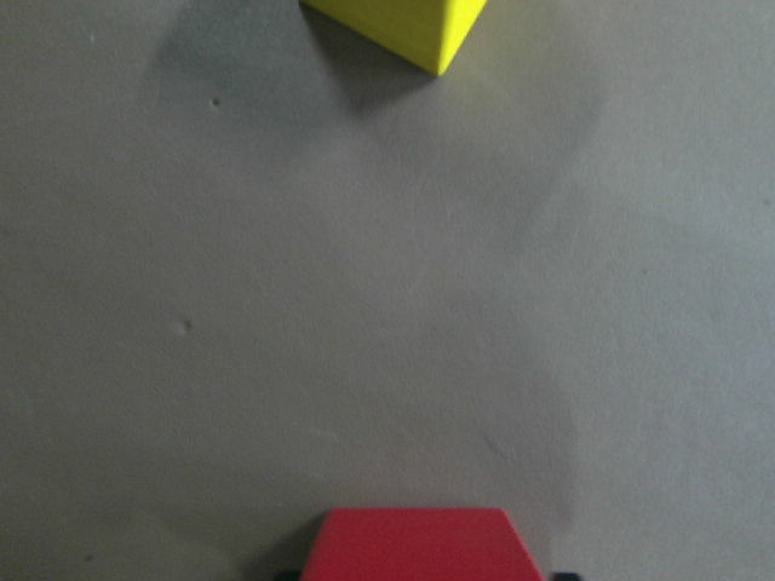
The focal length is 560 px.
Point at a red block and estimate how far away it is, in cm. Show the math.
Pixel: (365, 544)
Edges: (315, 544), (523, 544)
Size in pixels = 523 - 315 = 208 px
Real size ≈ 4.8 cm
Distance = focal length × real size / size in pixels = 560 × 4.8 / 208 = 12.9 cm
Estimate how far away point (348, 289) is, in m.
0.161
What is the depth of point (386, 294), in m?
0.161
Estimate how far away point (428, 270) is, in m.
0.161
